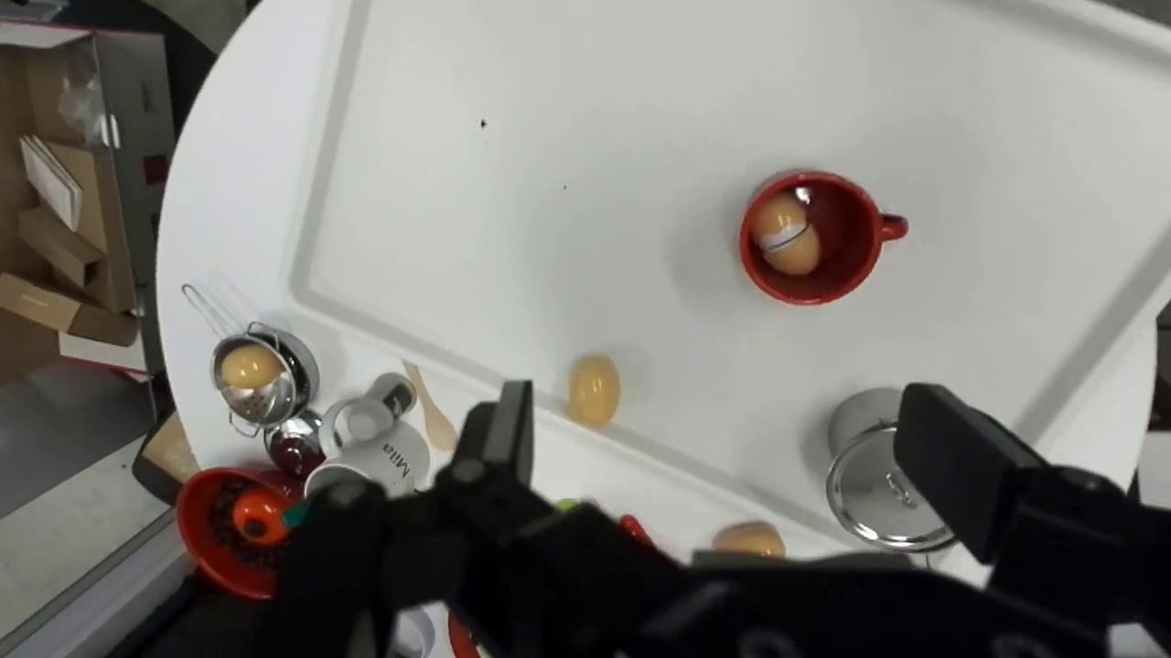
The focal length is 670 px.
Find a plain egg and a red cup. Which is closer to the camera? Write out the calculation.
Plain egg: at (594, 391), depth ≈ 57.0 cm
Red cup: at (847, 242), depth ≈ 48.1 cm
Comparison: 48.1 < 57.0
Answer: red cup
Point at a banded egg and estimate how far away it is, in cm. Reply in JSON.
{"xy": [788, 237], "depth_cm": 48.6}
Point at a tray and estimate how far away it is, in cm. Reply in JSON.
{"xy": [430, 210], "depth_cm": 59.2}
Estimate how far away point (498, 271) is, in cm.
59.7
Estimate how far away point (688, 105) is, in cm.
51.8
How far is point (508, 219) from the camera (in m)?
0.579
